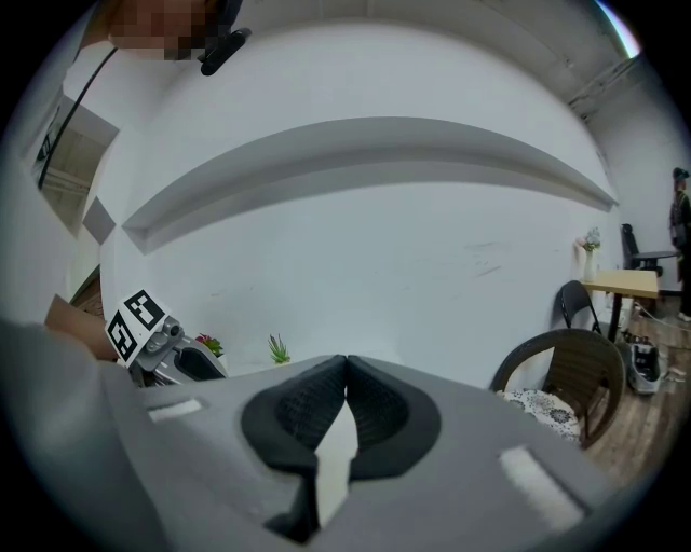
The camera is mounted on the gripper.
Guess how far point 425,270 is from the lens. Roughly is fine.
53 cm
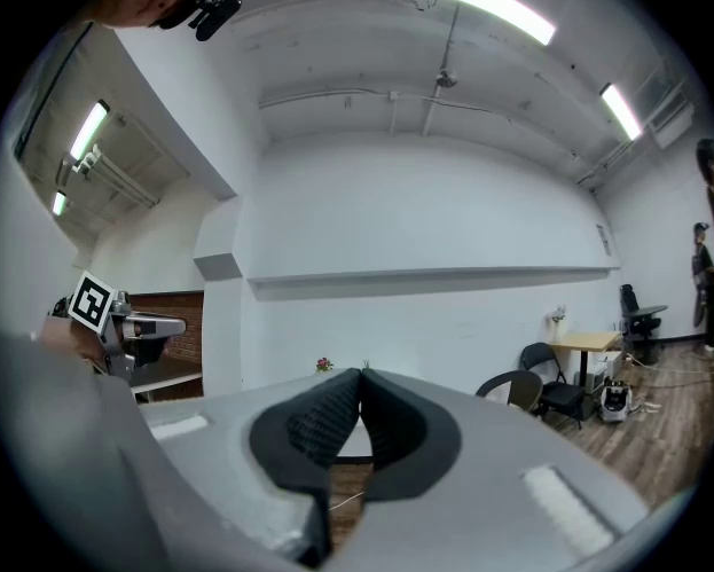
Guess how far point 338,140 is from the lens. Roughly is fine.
151 cm
